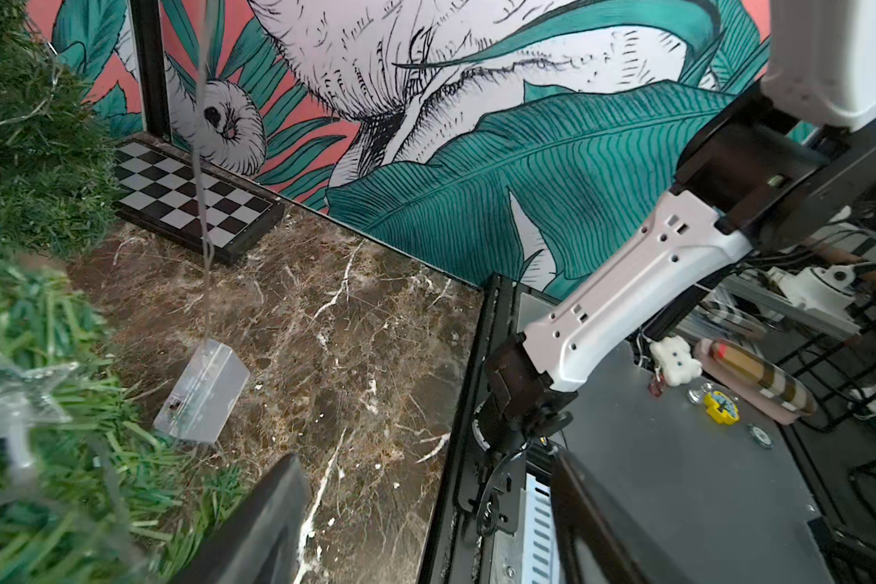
(1) So is the star at pixel (8, 402) left of the fingers, or right of them? Answer in a sentence.
Solution: Aligning the TCP with the star at pixel (8, 402) requires a shift to the left.
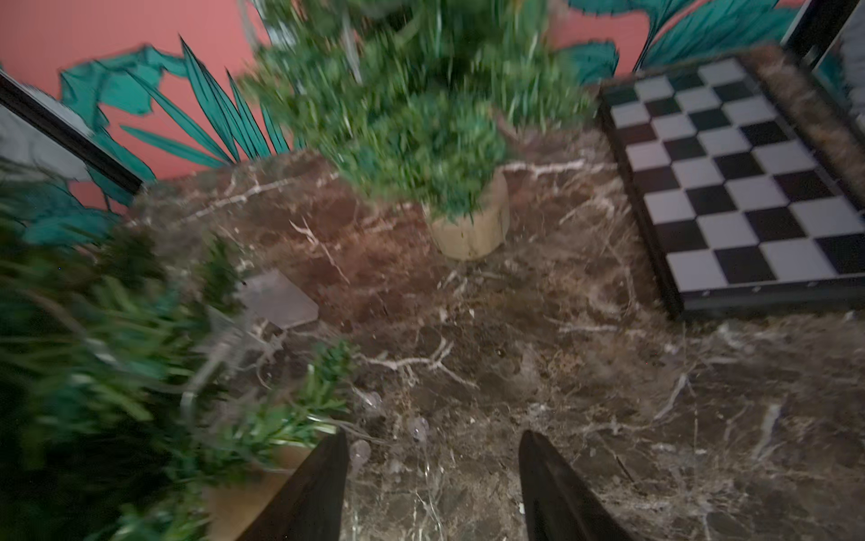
(2) So is the checkerboard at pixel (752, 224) left of the fingers, or right of them? Answer in a sentence.
Solution: Aligning the TCP with the checkerboard requires a shift to the right.
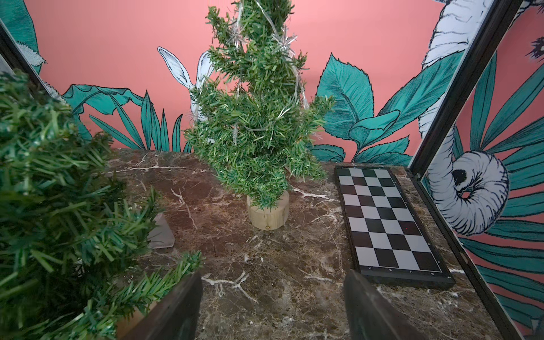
(3) So is the checkerboard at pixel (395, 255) left of the fingers, or right of them? Answer in a sentence.
Solution: Aligning the TCP with the checkerboard requires a shift to the right.
